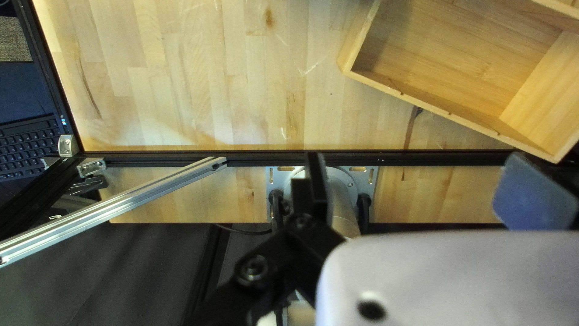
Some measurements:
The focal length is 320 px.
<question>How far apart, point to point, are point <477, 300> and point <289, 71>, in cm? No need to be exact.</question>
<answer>Just about 42 cm.</answer>
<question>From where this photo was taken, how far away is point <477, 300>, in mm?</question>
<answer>Around 69 mm.</answer>
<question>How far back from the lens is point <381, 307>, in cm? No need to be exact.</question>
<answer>Point <381, 307> sits about 7 cm away.</answer>
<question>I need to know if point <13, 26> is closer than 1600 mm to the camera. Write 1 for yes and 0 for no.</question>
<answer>1</answer>
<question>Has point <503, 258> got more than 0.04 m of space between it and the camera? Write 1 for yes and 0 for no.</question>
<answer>1</answer>
